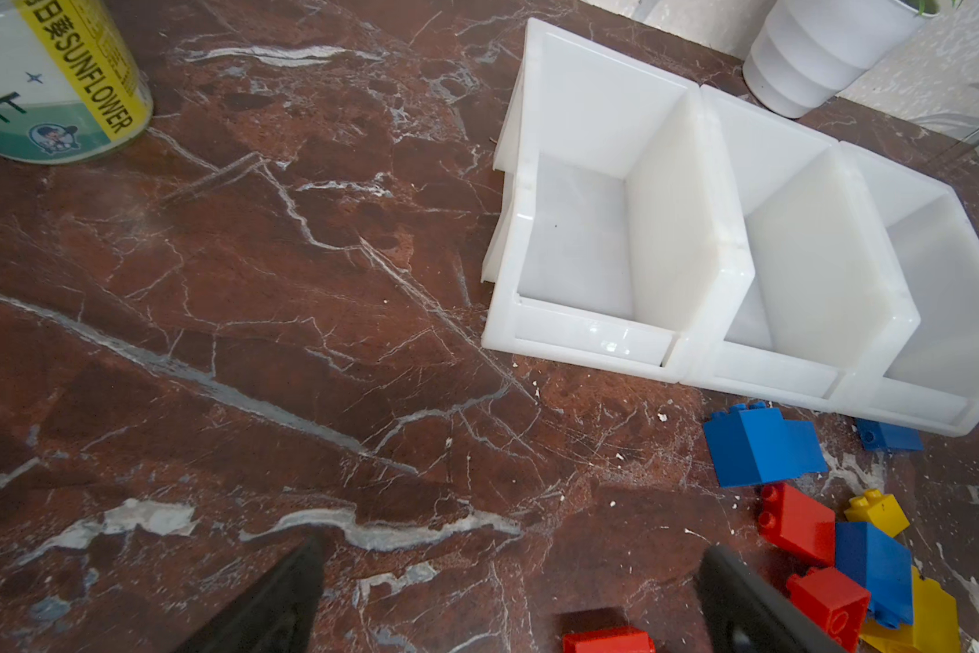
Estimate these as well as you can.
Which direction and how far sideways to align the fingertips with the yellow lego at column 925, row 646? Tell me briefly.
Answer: From here, 227 mm to the right.
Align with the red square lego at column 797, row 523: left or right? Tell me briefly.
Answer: Right, that's it.
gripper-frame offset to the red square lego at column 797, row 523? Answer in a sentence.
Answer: Shift 177 mm to the right, 107 mm down and 102 mm forward.
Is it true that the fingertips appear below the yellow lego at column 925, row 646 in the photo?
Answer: No.
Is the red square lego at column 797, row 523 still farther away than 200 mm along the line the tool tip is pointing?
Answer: No
